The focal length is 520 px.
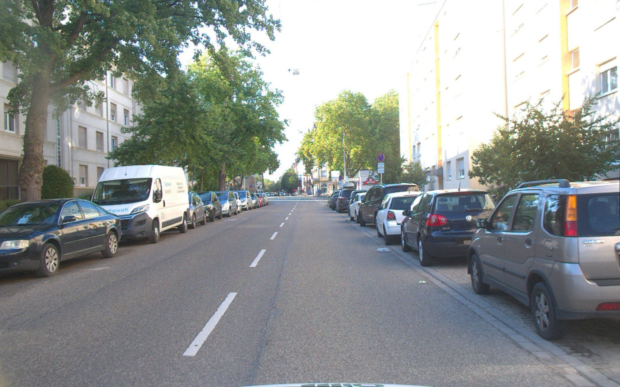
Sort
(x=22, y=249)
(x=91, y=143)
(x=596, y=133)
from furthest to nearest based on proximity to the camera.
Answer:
(x=91, y=143) → (x=596, y=133) → (x=22, y=249)

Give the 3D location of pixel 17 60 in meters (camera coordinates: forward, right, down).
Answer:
(15.64, -8.92, -3.71)

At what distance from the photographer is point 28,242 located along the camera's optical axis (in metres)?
9.41

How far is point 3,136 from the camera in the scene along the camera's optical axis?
31.4m

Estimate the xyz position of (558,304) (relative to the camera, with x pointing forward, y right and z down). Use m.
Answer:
(5.13, 2.40, 1.08)

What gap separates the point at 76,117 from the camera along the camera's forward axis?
41586 millimetres

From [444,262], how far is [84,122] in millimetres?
39521

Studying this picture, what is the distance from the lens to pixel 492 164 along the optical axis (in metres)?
28.4

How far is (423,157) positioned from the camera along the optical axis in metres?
52.2

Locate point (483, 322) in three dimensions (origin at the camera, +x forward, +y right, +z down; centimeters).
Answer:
(603, 195, 146)

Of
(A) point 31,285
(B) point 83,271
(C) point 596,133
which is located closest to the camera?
(A) point 31,285

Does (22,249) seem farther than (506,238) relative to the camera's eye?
Yes

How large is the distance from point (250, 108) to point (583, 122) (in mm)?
40734

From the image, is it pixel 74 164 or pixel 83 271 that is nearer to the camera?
pixel 83 271

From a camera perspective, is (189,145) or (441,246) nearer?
(441,246)

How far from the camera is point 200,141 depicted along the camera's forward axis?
3713cm

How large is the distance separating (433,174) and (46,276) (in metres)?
38.2

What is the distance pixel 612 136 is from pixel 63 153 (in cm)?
3679

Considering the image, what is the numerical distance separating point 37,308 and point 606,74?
2296cm

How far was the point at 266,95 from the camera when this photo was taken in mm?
59531

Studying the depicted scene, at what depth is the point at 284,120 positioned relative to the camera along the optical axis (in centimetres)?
6165

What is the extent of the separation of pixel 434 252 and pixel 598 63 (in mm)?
16340

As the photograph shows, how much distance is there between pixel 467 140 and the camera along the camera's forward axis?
112 ft
